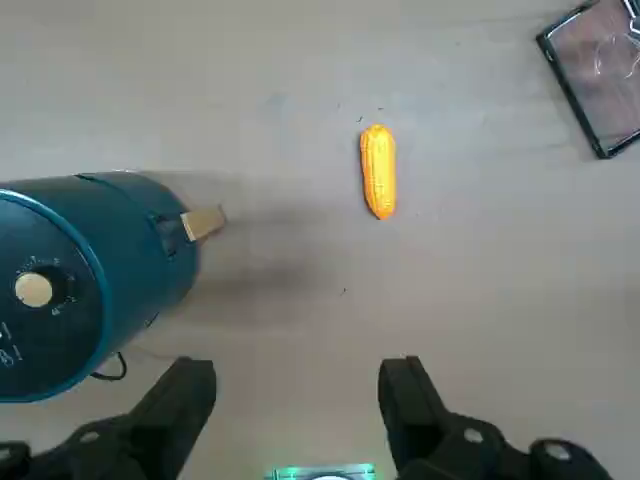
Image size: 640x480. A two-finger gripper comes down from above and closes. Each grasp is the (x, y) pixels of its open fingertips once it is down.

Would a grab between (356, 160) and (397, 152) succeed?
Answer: Yes

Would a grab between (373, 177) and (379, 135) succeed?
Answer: No

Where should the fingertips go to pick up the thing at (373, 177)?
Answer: [[355, 174], [399, 171]]

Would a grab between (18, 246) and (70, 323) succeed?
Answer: Yes

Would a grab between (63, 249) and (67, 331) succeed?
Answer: No

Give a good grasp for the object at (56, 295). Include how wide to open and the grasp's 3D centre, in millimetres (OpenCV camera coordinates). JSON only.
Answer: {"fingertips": [[10, 280], [76, 290]], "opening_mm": 58, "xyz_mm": [-255, 38, 349]}

